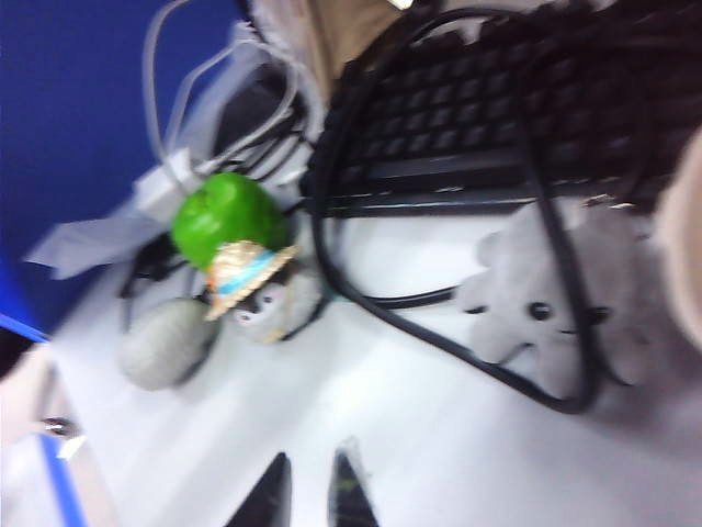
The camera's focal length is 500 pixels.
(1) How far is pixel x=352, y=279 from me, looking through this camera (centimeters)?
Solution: The camera is 34.1 cm from pixel x=352, y=279.
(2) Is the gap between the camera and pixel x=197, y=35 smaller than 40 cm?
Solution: No
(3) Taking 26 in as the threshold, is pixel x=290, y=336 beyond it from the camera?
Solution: No
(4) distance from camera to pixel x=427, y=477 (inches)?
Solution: About 9.7 in from the camera.
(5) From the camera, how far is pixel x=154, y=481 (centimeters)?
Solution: Approximately 34.5 cm.
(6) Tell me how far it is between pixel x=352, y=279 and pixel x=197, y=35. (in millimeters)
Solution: 359 mm or so.
